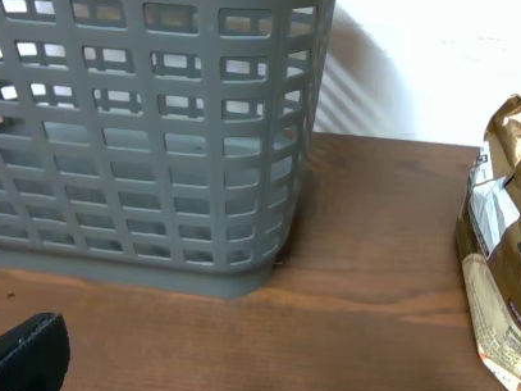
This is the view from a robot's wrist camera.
Compute the depth of point (298, 292) in camera coordinates.

About 0.342m.

In this image, which is closer: point (359, 94) or the container at (122, 159)?

It looks like the container at (122, 159) is nearer.

distance from the container at (122, 159) to point (227, 382)?

~0.156m

distance camera point (191, 311)

The camera is 0.328m from point (191, 311).

Check whether the distance from the camera to point (227, 382) exceeds 0.15m.

yes

What's the range from the camera to point (189, 294)?

0.341m.

Quick check: how far is point (298, 292) from point (191, 311)?

About 0.086m apart.

